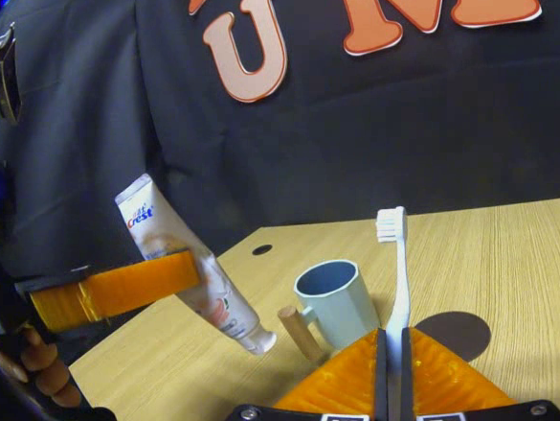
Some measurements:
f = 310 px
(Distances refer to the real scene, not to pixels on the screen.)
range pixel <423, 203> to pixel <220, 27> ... 740 mm
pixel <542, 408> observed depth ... 44 mm
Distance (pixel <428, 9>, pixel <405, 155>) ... 329 mm
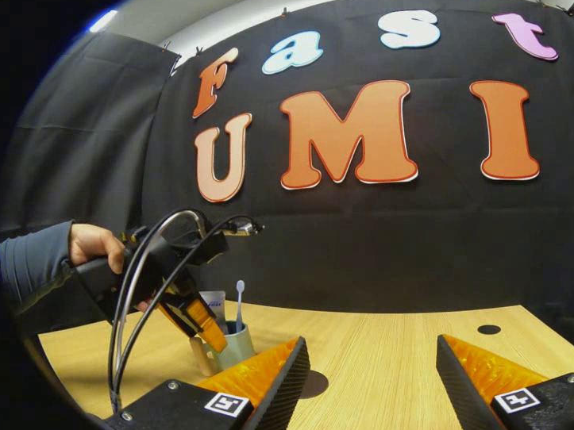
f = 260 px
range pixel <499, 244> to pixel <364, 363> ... 438 mm
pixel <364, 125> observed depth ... 579 mm
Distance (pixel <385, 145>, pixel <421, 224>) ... 233 mm
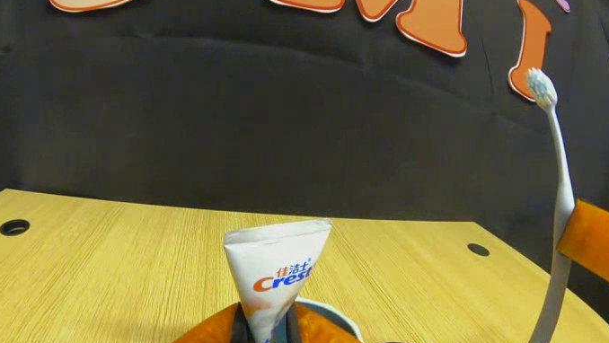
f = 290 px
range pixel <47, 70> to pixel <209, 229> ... 449 mm
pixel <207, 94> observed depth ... 417 mm
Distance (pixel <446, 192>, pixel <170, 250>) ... 577 mm
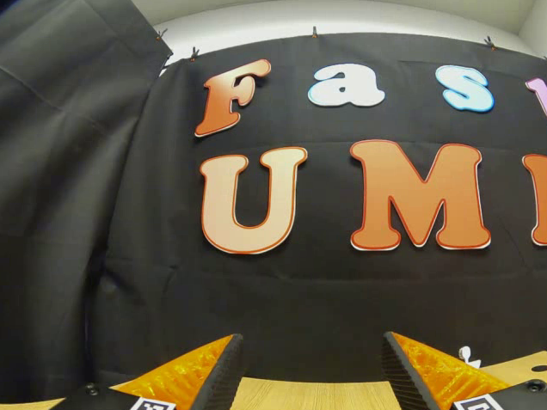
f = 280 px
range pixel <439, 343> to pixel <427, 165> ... 607 mm
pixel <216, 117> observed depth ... 987 mm
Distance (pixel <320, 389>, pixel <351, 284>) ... 345 mm
